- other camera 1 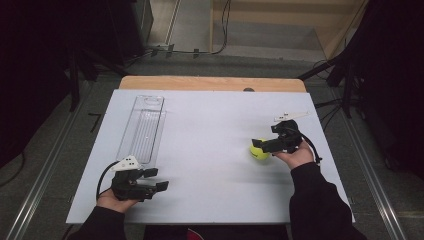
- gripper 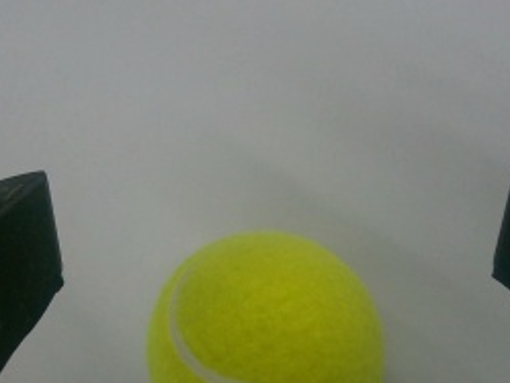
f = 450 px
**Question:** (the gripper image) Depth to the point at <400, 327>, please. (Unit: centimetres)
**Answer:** 15.5

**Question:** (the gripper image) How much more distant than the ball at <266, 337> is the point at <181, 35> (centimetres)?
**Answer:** 13.7

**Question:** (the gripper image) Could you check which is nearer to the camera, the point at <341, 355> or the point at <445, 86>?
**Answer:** point at <341, 355>

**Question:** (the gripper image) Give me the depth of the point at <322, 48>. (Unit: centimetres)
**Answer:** 21.8

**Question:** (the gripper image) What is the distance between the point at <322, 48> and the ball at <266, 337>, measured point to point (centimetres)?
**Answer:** 15.9

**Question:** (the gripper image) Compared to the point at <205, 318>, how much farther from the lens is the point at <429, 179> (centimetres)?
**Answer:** 7.5

